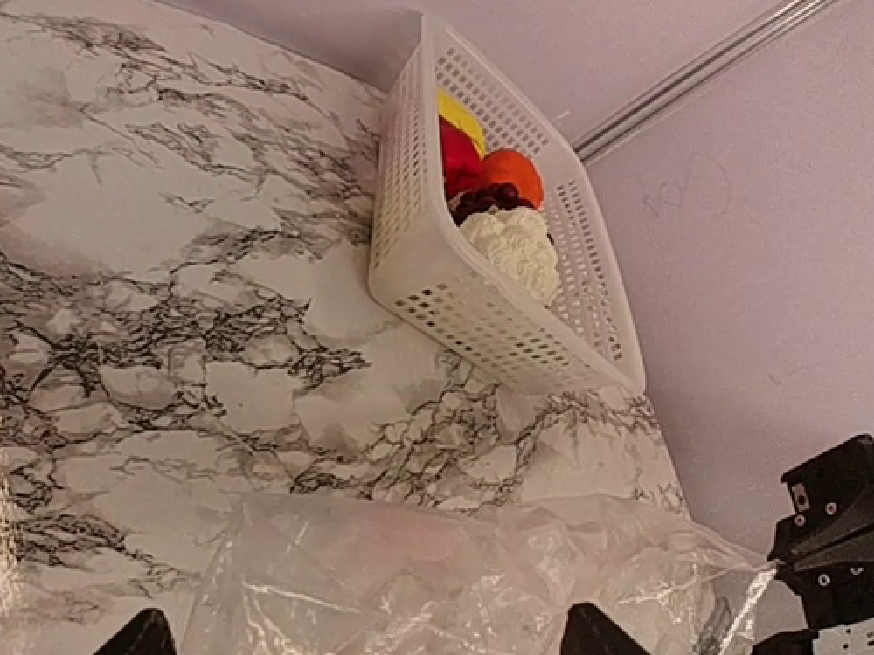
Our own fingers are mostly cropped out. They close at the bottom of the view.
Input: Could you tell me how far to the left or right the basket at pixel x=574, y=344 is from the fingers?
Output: Right 0.142 m
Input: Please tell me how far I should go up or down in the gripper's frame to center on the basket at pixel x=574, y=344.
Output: Down 0.079 m
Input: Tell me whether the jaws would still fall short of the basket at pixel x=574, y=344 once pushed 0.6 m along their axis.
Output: No
